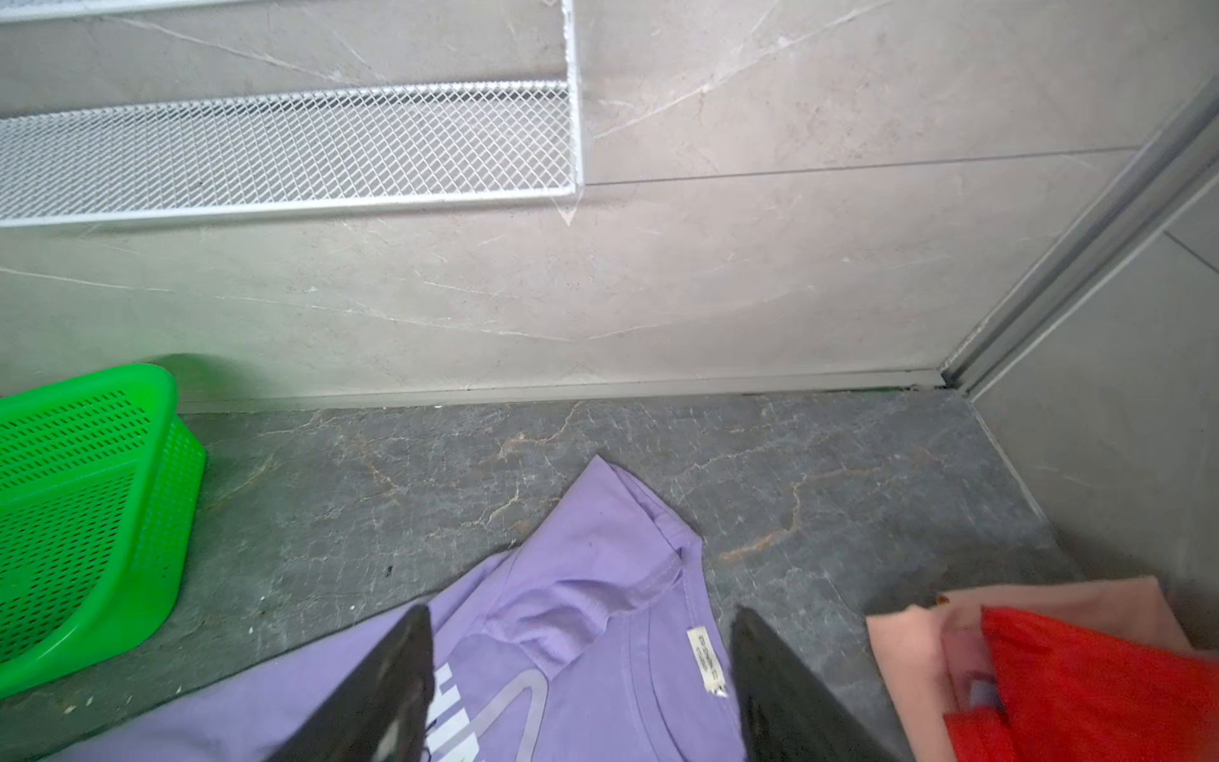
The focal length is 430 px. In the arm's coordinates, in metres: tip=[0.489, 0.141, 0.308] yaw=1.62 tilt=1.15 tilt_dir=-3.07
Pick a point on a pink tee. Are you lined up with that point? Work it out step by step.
Pink tee: pixel (924, 633)
Going straight down, the gripper lands at: (597, 715)
Offset right in the image: about 0.240 m
Offset up in the image: about 0.040 m
Image right, in the arm's axes = (cos(yaw), sin(yaw)) = (cos(1.62), sin(1.62)) = (-0.049, 0.999)
Image up, in the arm's axes = (-sin(yaw), cos(yaw)) = (-0.999, -0.049)
Move = offset right * image right + offset up * image up = 0.240 * (-0.049, 0.999) + 0.040 * (-0.999, -0.049) = (-0.052, 0.238) m
New position = tip + move = (0.489, 0.141) + (-0.052, 0.238) = (0.437, 0.379) m
Length of the move = sqrt((-0.052)^2 + 0.238^2) = 0.244 m
Lined up (within 0.02 m)? 0.244 >= 0.02, so no
